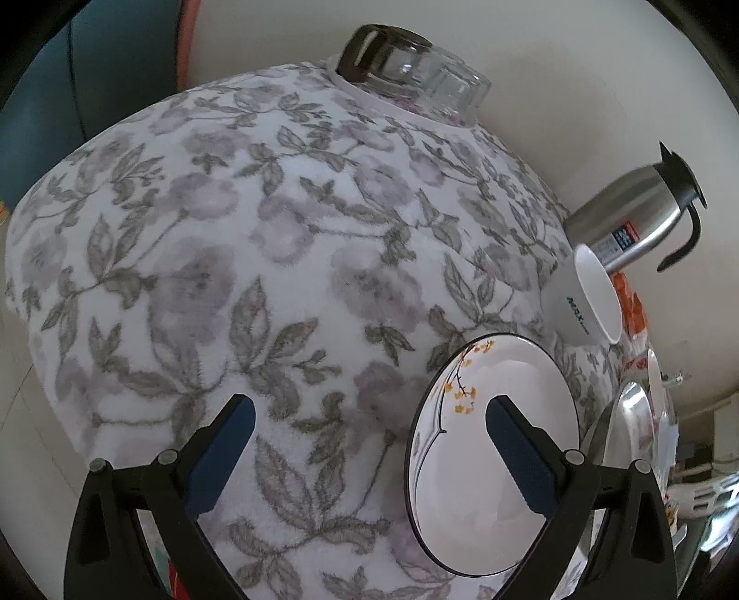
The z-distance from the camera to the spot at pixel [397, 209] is 24 cm.
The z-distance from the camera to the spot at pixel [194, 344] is 14 cm.
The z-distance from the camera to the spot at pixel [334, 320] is 18 cm.
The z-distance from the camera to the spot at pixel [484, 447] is 18 cm.
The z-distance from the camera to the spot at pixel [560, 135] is 36 cm.
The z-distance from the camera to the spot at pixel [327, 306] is 18 cm.
